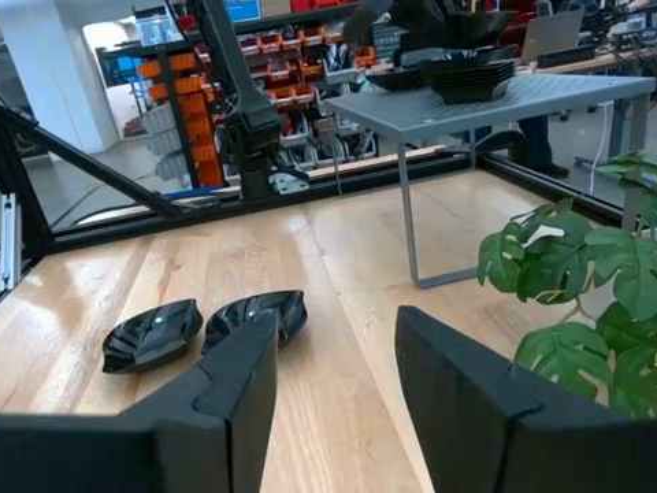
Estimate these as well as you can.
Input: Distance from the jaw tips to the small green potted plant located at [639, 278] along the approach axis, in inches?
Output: 4.4 in
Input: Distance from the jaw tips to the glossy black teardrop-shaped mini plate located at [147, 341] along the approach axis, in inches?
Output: 9.0 in
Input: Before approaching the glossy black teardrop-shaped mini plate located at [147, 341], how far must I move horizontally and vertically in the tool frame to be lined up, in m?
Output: Left by 0.131 m; down by 0.152 m
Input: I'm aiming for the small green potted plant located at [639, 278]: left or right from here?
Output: Right
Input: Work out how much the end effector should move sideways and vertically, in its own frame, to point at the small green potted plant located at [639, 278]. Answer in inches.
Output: Right by 6.8 in; down by 1.5 in
